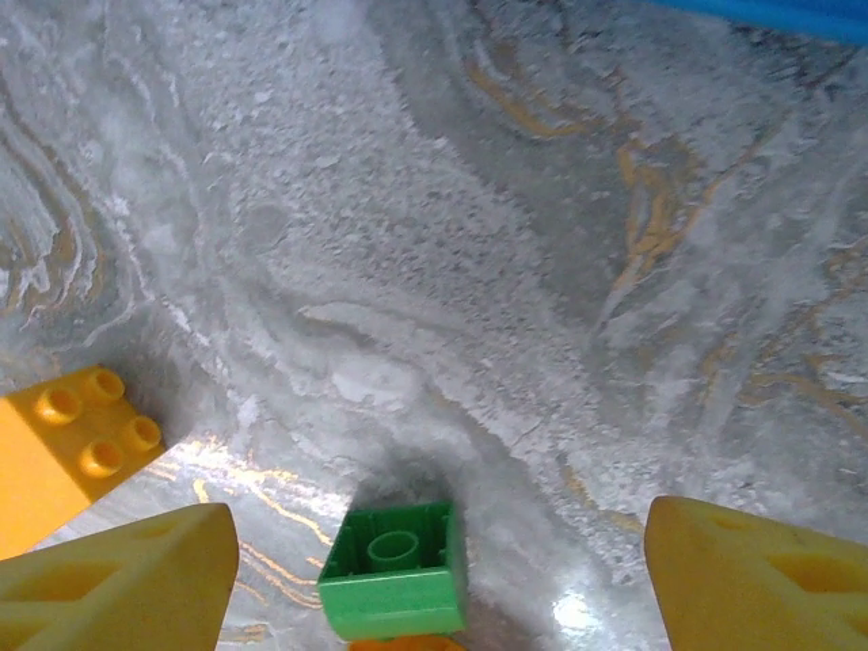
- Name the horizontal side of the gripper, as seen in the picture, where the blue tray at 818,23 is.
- right
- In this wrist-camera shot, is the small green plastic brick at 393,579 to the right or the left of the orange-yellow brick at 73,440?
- right
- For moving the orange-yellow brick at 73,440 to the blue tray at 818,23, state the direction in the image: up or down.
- up
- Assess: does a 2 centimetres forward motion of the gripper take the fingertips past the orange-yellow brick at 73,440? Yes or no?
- no
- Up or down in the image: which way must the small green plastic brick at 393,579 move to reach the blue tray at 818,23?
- up
